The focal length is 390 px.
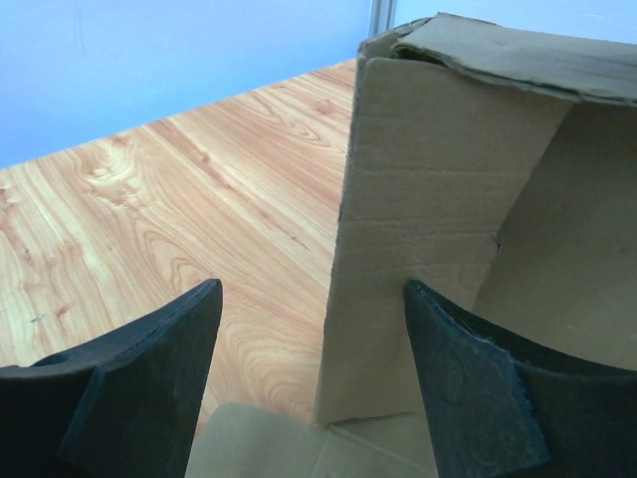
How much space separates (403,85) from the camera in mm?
95

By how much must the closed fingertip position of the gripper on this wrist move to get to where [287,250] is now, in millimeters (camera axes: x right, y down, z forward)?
(-16, -9, 152)

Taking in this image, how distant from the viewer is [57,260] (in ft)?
0.94

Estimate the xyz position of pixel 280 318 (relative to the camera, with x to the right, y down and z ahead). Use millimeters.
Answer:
(-23, 54, 255)

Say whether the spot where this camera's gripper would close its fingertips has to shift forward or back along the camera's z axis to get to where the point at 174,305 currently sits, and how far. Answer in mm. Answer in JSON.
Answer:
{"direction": "back", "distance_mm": 35}

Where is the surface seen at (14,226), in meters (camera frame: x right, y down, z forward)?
(-0.246, -0.008, 0.313)

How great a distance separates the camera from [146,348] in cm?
8.5

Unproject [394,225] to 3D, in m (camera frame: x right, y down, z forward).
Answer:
(0.025, -0.004, 0.124)

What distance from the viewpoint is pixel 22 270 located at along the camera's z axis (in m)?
0.28

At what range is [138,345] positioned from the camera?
0.09 m

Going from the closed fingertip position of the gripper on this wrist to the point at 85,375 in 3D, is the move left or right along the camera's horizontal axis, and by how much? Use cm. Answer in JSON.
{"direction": "left", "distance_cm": 3.1}

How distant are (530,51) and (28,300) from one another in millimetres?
312

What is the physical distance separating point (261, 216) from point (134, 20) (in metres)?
0.29

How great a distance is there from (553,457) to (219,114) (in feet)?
1.56

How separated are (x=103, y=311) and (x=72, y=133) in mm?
282

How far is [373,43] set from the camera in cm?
9.4

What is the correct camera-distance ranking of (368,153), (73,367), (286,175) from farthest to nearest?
(286,175)
(368,153)
(73,367)

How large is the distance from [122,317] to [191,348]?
0.17 m

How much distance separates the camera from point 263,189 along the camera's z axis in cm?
35.8

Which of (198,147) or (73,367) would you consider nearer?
(73,367)

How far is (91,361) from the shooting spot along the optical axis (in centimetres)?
7.2

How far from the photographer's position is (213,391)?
0.22 meters

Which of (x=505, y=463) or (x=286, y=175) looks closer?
(x=505, y=463)

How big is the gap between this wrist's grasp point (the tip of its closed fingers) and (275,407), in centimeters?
9.8

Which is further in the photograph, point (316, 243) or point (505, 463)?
point (316, 243)

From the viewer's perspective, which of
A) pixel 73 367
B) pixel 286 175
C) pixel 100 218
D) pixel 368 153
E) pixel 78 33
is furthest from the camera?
pixel 78 33

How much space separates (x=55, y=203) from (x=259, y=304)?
21.7 centimetres
